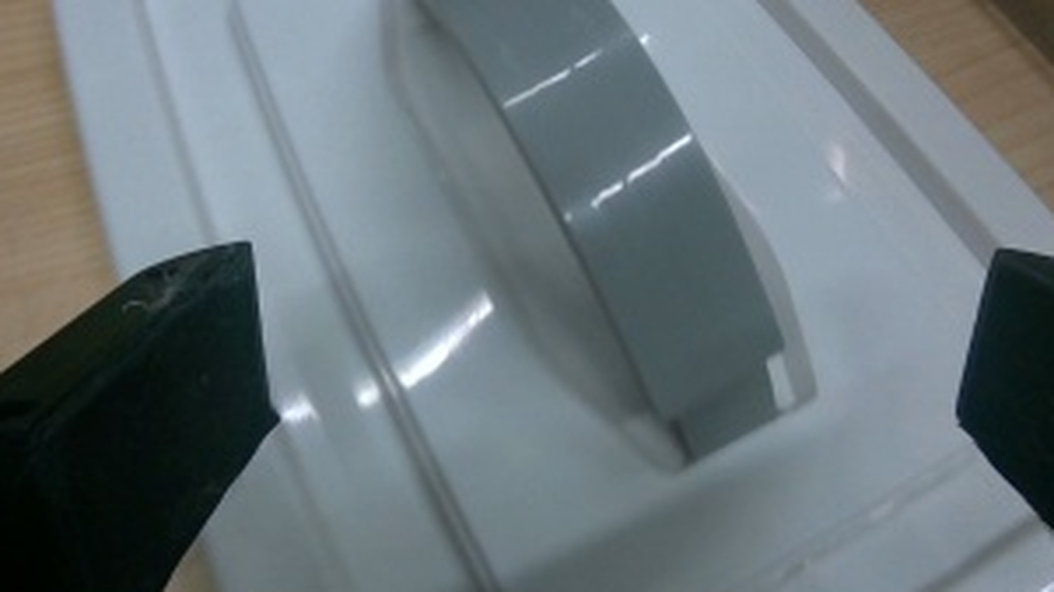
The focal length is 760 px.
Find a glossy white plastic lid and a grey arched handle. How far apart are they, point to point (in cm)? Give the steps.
Glossy white plastic lid: pixel (474, 523), depth ≈ 13.1 cm
Grey arched handle: pixel (534, 26), depth ≈ 12.3 cm
Difference across the image ≈ 8.4 cm
Depth difference = 13.1 − 12.3 = 0.8 cm
Distance = √(difference across the image² + depth difference²) = √(8.4² + 0.8²) = 8.4 cm
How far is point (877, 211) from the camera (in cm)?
16.7
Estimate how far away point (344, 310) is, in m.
0.148
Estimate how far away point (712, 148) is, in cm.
17.3
